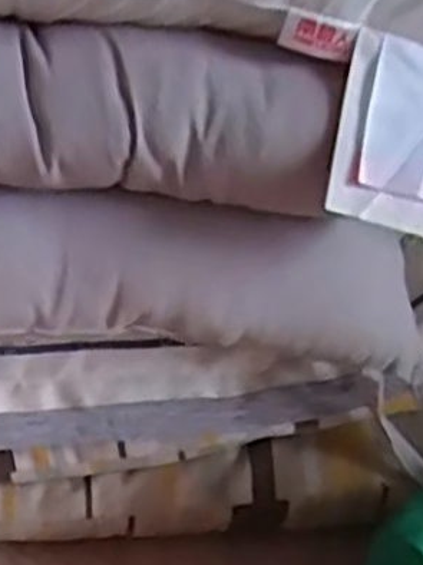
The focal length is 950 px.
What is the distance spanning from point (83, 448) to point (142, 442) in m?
0.032

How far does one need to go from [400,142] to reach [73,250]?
15.5 cm

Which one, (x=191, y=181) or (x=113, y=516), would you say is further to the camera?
(x=113, y=516)

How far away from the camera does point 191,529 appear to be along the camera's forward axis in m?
0.576

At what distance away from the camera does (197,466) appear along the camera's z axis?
1.826 ft

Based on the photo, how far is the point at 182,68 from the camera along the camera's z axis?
421 mm

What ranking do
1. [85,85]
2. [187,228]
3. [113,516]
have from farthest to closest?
[113,516] > [187,228] > [85,85]

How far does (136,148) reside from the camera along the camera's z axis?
418 mm

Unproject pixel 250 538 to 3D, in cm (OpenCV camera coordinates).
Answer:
(2.4, 15.9, 59.0)

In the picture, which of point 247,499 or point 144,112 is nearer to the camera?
point 144,112

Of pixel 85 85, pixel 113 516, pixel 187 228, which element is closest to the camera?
pixel 85 85

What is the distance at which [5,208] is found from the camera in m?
0.438

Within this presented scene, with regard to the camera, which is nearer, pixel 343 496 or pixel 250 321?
pixel 250 321

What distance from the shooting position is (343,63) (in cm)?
43.3

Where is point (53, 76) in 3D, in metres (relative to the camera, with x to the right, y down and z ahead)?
(-0.069, -0.090, 0.412)

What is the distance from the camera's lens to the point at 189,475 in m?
0.553

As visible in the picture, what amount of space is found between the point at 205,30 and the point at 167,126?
5.0cm

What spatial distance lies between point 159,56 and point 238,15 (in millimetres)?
39

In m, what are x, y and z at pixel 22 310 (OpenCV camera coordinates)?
(-0.088, 0.013, 0.433)

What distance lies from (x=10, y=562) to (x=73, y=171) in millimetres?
262

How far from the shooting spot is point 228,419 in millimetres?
525

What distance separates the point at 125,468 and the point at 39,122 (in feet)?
0.754

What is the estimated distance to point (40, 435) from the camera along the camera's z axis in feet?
1.641
